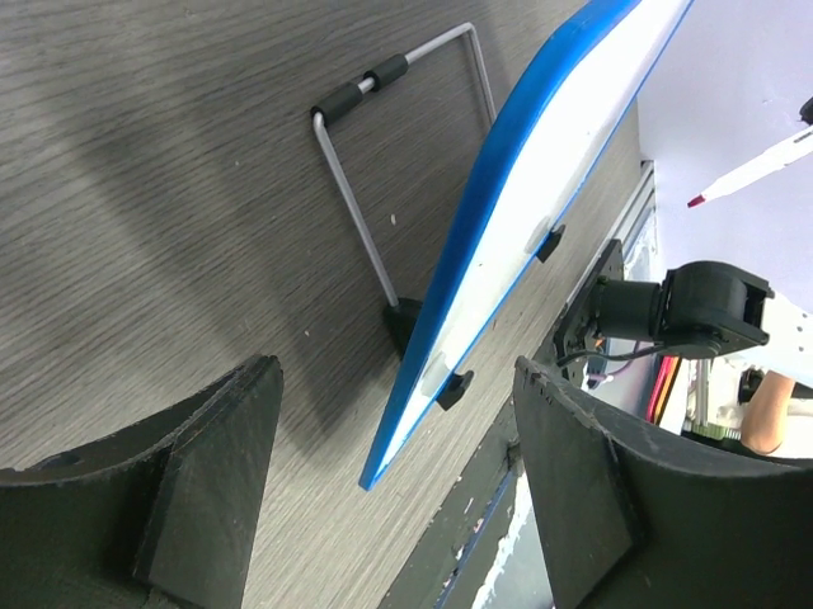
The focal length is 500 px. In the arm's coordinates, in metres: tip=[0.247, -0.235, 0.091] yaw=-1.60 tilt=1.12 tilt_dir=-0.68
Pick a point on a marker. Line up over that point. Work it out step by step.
Marker: pixel (769, 164)
Where the gripper would land: (240, 343)
Gap right in the picture ~ 0.149 m
Gap up in the picture ~ 0.074 m
Picture right, in the arm's axes = (cos(yaw), sin(yaw)) = (cos(-1.60), sin(-1.60)) = (-0.029, -1.000)
Picture up, in the arm's axes = (-sin(yaw), cos(yaw)) = (1.000, -0.029)
Move = gap right * picture right + gap up * picture up = 0.149 * (-0.029, -1.000) + 0.074 * (1.000, -0.029) = (0.070, -0.151) m
Goal = tip + move = (0.247, -0.235) + (0.070, -0.151) = (0.317, -0.386) m
Length of the move = sqrt(0.070**2 + (-0.151)**2) = 0.166 m
Lined up already (within 0.02 m)? 0.166 >= 0.02, so no
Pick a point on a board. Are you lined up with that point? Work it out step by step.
Board: pixel (498, 209)
Where the gripper would land: (240, 343)
Gap right in the picture ~ -0.025 m, ignoring height (the point only appears right of the landing spot because of the viewpoint)
Gap up in the picture ~ 0.041 m
Picture right, in the arm's axes = (cos(yaw), sin(yaw)) = (cos(-1.60), sin(-1.60)) = (-0.029, -1.000)
Picture up, in the arm's axes = (-sin(yaw), cos(yaw)) = (1.000, -0.029)
Move = gap right * picture right + gap up * picture up = -0.025 * (-0.029, -1.000) + 0.041 * (1.000, -0.029) = (0.042, 0.024) m
Goal = tip + move = (0.247, -0.235) + (0.042, 0.024) = (0.289, -0.211) m
Length of the move = sqrt(0.042**2 + 0.024**2) = 0.048 m
Lined up (within 0.02 m)? 0.048 >= 0.02, so no
